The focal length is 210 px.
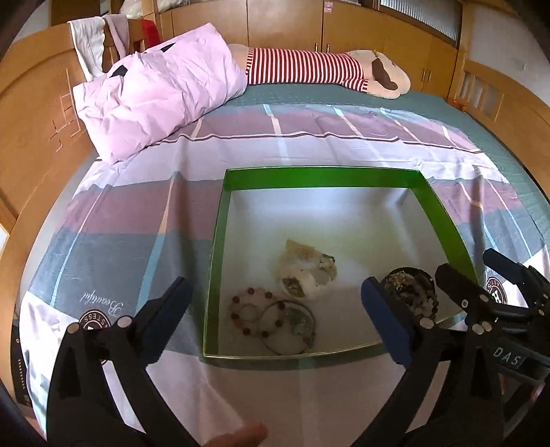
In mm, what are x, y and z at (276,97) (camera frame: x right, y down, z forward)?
(6, -410, 631)

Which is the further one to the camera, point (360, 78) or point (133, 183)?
point (360, 78)

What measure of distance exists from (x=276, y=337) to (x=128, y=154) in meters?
0.497

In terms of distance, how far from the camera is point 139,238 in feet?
0.889

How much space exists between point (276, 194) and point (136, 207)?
0.804 ft

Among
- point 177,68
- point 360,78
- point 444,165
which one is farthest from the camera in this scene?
point 360,78

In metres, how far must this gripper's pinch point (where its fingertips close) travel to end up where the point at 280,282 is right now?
0.092

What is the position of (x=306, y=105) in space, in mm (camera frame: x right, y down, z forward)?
(96, -346, 574)

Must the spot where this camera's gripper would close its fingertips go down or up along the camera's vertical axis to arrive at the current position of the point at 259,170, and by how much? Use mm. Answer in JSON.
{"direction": "up", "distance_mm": 94}

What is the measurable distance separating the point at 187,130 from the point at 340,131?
1.265ft

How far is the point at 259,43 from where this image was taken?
0.799 metres

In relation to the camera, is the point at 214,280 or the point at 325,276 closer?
the point at 214,280

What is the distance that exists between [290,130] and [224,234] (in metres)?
0.338

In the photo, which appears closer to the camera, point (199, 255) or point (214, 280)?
point (214, 280)

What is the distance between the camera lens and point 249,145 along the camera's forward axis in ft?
1.381

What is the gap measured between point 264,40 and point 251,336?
118.4cm

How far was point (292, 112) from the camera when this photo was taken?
536 mm

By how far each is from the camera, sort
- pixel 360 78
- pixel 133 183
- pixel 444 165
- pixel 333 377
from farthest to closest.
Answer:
pixel 360 78 → pixel 444 165 → pixel 133 183 → pixel 333 377

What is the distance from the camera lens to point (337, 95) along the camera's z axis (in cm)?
67.8

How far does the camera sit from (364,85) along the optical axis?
2.352ft

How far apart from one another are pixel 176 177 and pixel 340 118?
1.471 feet

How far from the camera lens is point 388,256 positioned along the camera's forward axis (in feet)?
0.820

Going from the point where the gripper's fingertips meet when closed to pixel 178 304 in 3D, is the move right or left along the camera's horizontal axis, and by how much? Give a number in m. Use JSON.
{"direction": "left", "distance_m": 0.043}

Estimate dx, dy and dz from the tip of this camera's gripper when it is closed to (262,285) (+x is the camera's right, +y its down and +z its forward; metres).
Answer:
(-0.014, 0.040, 0.100)

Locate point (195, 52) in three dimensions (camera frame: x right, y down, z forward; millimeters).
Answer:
(-245, -510, 465)

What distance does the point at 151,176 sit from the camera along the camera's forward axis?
363mm

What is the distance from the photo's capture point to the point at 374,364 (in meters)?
0.166
